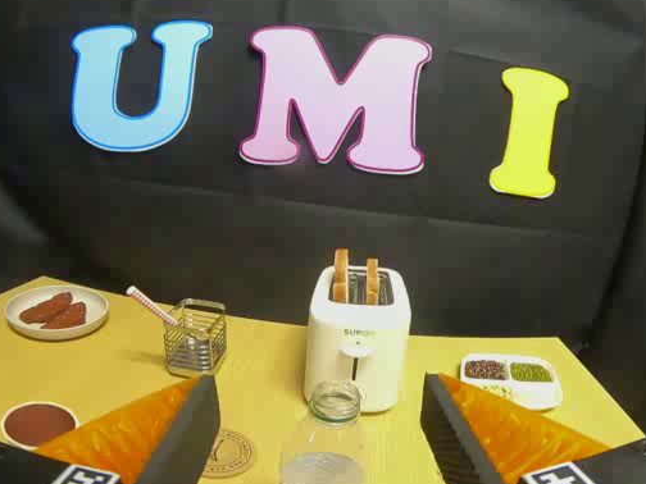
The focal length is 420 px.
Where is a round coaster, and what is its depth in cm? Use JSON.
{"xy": [232, 447], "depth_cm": 37.0}
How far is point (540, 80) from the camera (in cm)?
74.7
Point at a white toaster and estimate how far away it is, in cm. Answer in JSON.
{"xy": [358, 332], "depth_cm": 44.5}
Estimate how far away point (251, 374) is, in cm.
54.2
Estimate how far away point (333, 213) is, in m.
0.793
